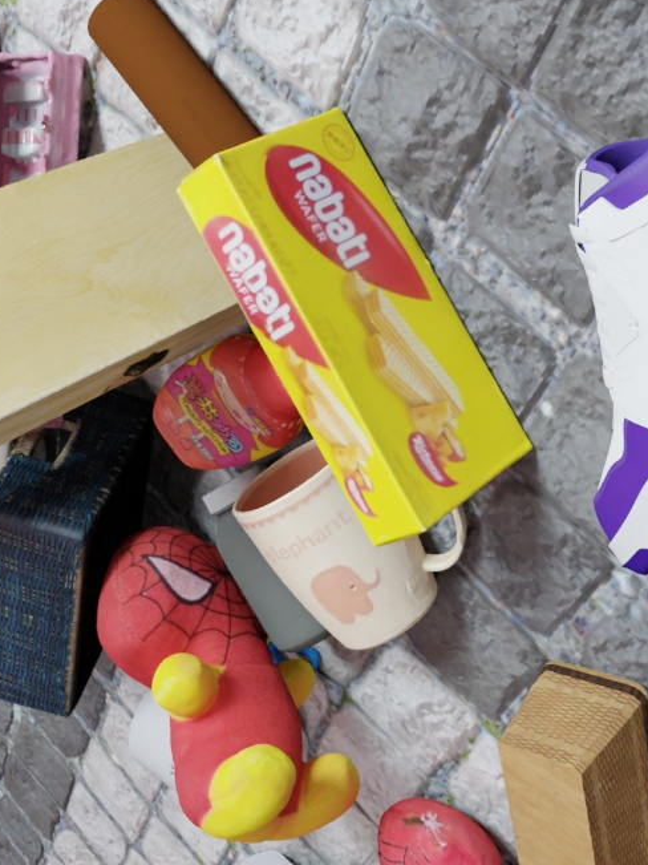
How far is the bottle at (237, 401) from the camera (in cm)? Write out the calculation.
Opposite edges: (165, 442), (280, 378)
Physical size ~ 7.6 cm
Size in pixels = sqrt((280 - 165)**2 + (442 - 378)**2) = 132 px
Focal length ~ 1220 px
Depth = focal length * physical size / size in pixels = 1220 * 7.6 / 132 = 70.2 cm
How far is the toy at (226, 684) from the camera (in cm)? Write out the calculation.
Opposite edges: (143, 529), (296, 838)
Physical size ~ 21.3 cm
Size in pixels = sqrt((296 - 143)**2 + (838 - 529)**2) = 345 px
Depth = focal length * physical size / size in pixels = 1220 * 21.3 / 345 = 75.3 cm
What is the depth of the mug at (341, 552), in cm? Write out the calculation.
Opposite edges: (282, 457), (428, 611)
Physical size ~ 11.7 cm
Size in pixels = sqrt((428 - 282)**2 + (611 - 457)**2) = 212 px
Depth = focal length * physical size / size in pixels = 1220 * 11.7 / 212 = 67.3 cm
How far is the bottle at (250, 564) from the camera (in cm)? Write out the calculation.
Opposite edges: (225, 482), (300, 652)
Physical size ~ 11.3 cm
Size in pixels = sqrt((300 - 225)**2 + (652 - 482)**2) = 186 px
Depth = focal length * physical size / size in pixels = 1220 * 11.3 / 186 = 74.1 cm
